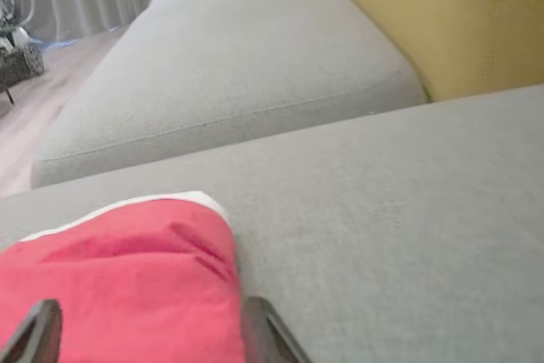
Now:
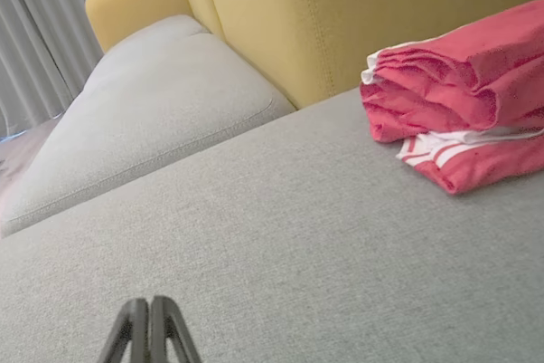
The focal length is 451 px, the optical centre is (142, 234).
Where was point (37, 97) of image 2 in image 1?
[95, 3]
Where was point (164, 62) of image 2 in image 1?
out of view
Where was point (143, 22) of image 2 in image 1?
out of view
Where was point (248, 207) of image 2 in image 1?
[407, 268]
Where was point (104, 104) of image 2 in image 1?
[173, 32]
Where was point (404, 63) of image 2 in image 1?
out of view
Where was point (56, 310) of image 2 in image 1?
hidden
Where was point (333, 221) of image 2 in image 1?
out of view
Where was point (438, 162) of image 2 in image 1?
out of view
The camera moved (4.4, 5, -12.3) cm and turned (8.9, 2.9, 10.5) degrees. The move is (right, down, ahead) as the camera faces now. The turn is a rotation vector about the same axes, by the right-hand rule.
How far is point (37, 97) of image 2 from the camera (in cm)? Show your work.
Match in image 1: (95, 3)
Lens distortion: small
Corrected for the turn = (95, 3) rotated by (-8.9, -2.9, -10.5) degrees = (42, 97)
Disparity in x = 42 - 37 = 5 px, too small to triangulate
Estimated depth ≈ 375.0 cm
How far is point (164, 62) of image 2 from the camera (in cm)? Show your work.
Match in image 1: out of view, so can't triangulate
Estimated depth ≈ 123.7 cm
